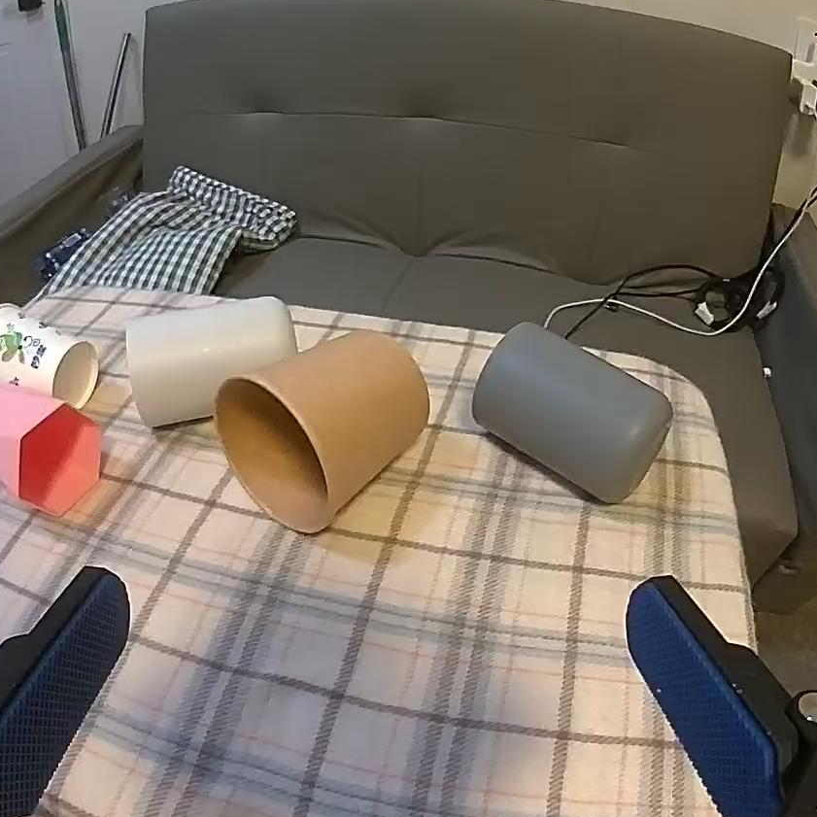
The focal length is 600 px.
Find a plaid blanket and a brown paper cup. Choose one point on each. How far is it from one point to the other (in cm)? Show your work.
Plaid blanket: pixel (393, 720), depth ≈ 23.1 cm
Brown paper cup: pixel (308, 426), depth ≈ 26.0 cm
Gap across the image ≈ 13.1 cm
Depth gap = 26.0 - 23.1 = 2.9 cm
Distance = sqrt(gap across the image^2 + depth gap^2) = sqrt(13.1^2 + 2.9^2) = 13.4 cm
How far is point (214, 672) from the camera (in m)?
0.25
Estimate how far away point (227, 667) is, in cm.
24.8
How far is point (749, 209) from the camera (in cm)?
77.9
